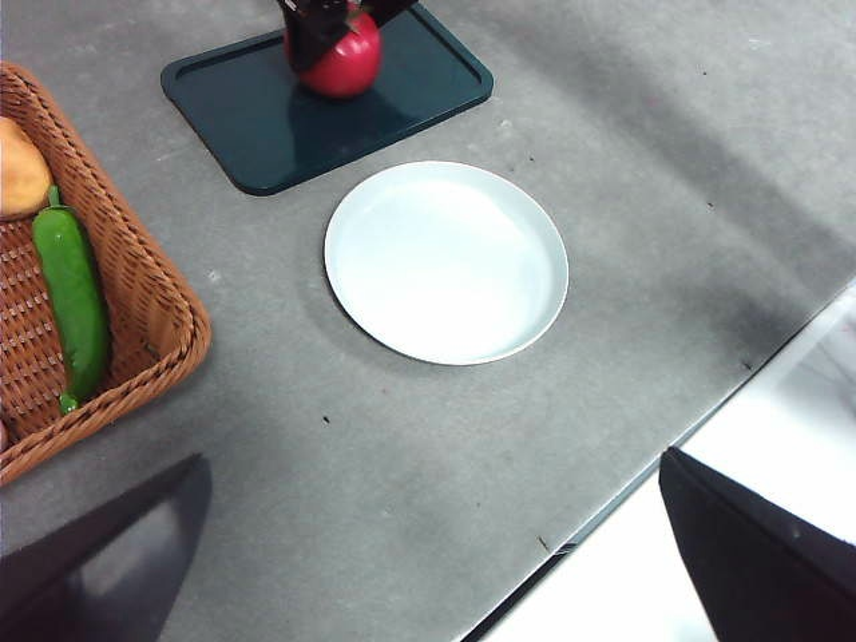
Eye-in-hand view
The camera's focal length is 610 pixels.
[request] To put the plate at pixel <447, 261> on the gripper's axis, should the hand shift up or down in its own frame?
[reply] down
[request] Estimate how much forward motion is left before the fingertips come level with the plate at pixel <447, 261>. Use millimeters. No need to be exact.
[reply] 354
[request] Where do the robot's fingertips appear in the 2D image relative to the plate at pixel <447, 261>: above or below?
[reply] below
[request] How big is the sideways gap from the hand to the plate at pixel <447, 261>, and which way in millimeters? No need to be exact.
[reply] right 6
